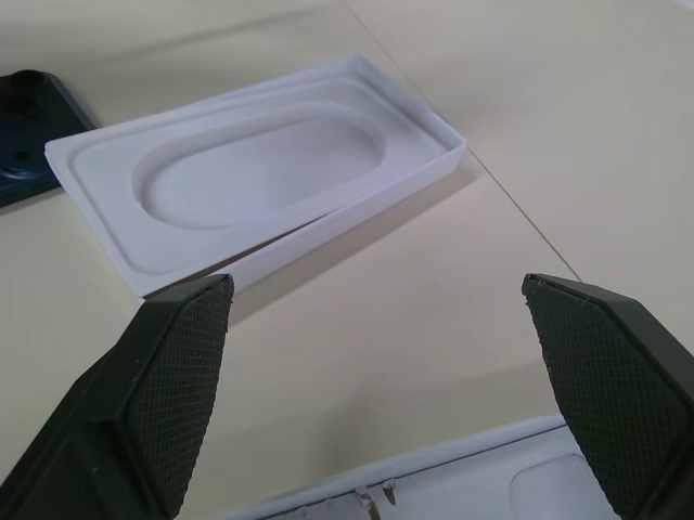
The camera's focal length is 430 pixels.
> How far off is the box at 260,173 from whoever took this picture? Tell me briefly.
The camera is 21.1 cm from the box at 260,173.
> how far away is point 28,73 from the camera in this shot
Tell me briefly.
That's 21.8 cm.
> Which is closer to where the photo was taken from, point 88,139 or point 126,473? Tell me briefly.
Point 126,473 is in front.
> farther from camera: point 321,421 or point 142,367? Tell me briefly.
My answer is point 321,421.
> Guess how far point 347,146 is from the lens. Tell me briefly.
It's about 23.2 cm away.
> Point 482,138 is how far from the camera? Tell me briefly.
I'd say 25.4 cm.
